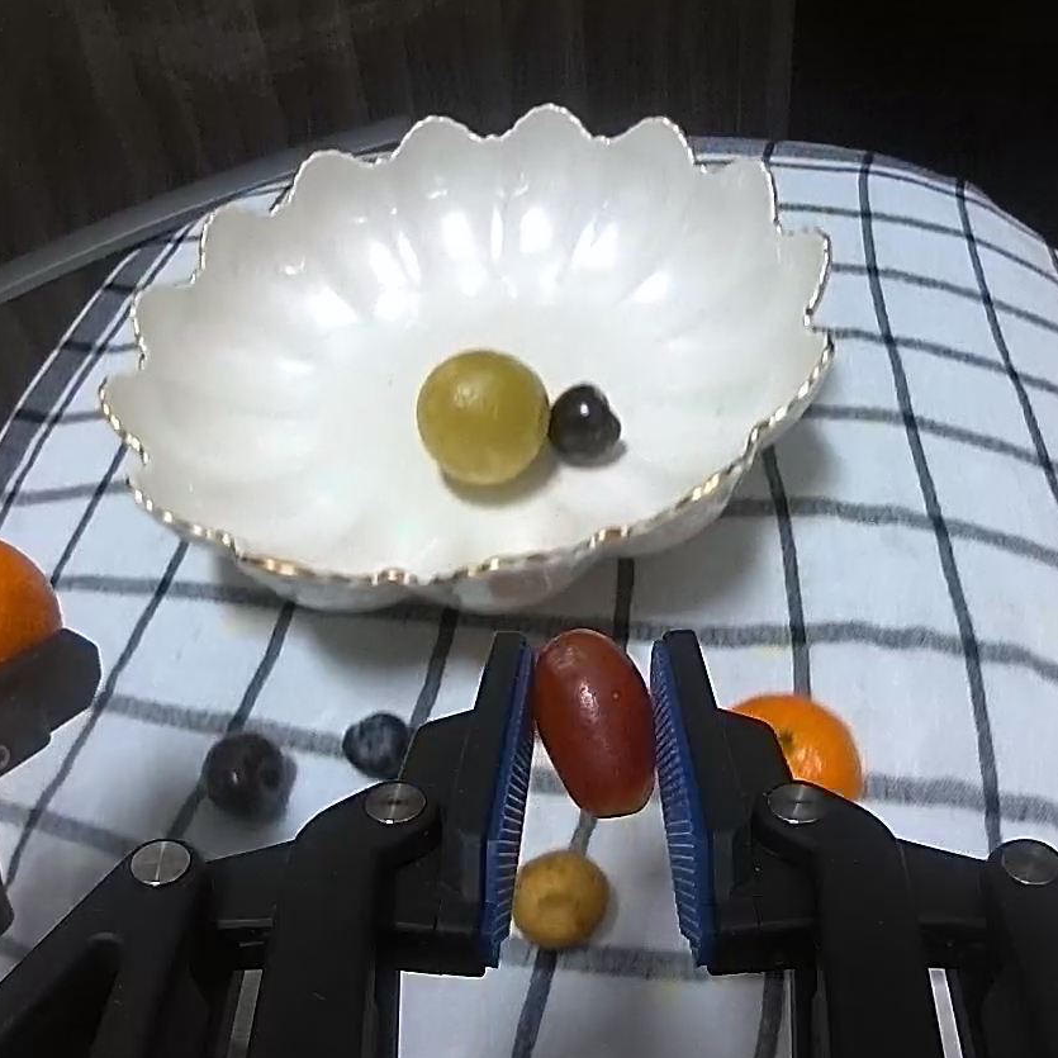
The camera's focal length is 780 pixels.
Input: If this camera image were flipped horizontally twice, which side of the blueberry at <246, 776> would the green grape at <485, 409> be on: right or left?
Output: Right
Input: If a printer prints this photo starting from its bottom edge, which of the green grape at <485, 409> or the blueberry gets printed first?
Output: The blueberry
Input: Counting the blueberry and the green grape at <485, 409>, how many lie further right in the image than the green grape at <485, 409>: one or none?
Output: None
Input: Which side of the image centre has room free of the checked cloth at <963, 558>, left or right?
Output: Left
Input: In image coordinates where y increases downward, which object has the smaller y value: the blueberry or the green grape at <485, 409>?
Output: The green grape
